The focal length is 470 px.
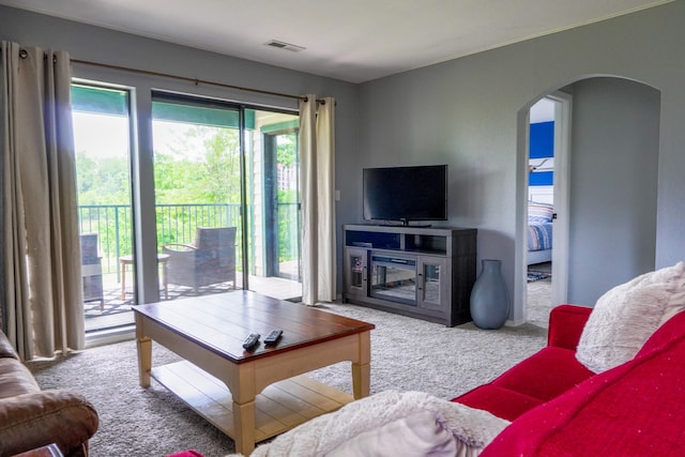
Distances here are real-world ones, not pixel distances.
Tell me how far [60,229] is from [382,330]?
8.34 ft

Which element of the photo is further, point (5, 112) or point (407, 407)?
point (5, 112)

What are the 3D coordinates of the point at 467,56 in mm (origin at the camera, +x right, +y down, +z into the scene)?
(1127, -1557, 4238)

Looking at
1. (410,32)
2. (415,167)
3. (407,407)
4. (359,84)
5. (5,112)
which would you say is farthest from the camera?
(359,84)

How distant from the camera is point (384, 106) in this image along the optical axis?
5027 millimetres

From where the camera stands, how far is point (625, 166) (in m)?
4.10

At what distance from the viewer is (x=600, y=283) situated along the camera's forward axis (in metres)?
4.31

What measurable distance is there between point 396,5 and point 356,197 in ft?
8.00

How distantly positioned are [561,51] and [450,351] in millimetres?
2464

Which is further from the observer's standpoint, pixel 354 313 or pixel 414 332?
pixel 354 313

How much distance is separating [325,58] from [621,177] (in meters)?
2.86

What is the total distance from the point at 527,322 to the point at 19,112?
4.24m

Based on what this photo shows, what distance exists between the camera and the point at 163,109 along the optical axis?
158 inches

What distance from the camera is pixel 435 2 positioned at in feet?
10.3

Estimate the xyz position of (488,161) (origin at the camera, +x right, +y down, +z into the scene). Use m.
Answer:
(1.29, -0.60, 4.14)

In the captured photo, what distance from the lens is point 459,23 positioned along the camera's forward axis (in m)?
3.49

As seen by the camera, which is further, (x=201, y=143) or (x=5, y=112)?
(x=201, y=143)

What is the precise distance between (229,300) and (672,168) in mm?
3030

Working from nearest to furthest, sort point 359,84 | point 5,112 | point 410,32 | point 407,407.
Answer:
point 407,407 → point 5,112 → point 410,32 → point 359,84

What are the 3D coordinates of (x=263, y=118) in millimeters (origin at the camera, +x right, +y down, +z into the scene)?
(-789, -1106, 4707)

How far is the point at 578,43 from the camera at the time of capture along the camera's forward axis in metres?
3.57

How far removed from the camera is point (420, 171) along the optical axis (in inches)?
171

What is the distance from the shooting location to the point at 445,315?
4.02 meters
